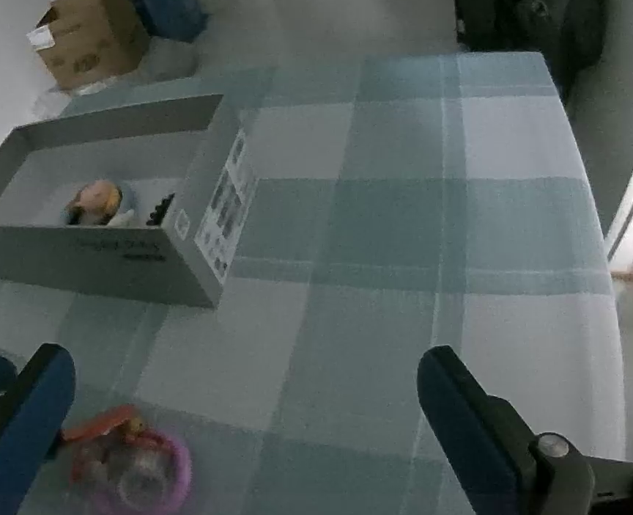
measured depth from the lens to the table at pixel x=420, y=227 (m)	0.23
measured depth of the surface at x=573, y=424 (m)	0.15
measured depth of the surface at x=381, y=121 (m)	0.28
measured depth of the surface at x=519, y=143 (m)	0.24
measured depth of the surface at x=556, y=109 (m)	0.25
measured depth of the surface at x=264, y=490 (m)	0.16
